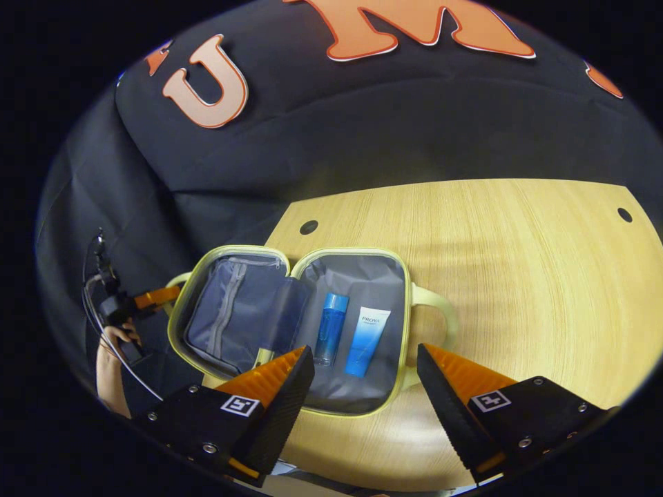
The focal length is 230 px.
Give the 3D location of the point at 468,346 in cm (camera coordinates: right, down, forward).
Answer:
(19.6, 16.4, 25.1)

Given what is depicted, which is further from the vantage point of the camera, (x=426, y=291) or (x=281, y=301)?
(x=281, y=301)

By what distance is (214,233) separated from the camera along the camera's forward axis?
2.585ft

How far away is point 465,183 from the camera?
47.0cm

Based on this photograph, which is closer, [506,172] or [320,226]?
[506,172]

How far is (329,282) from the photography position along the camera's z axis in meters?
0.426

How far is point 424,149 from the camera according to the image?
1.323ft

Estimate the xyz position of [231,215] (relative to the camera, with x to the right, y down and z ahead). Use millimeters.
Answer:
(-361, -137, 739)

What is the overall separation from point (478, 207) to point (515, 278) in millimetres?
211

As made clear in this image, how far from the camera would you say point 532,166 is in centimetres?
31.6

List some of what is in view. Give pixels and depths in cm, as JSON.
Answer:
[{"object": "counter", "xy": [537, 276], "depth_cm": 25.6}, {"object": "bottle", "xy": [332, 326], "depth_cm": 33.6}, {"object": "suitcase", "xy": [302, 325], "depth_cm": 36.5}]

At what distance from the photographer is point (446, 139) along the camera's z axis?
1.176 ft

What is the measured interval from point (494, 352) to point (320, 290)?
0.327 m

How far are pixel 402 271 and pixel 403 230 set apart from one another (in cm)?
17.1

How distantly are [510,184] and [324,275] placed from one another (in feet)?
1.708

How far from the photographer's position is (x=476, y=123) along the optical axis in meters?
0.295

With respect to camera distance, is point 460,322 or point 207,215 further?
point 207,215

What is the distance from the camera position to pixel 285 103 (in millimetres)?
359
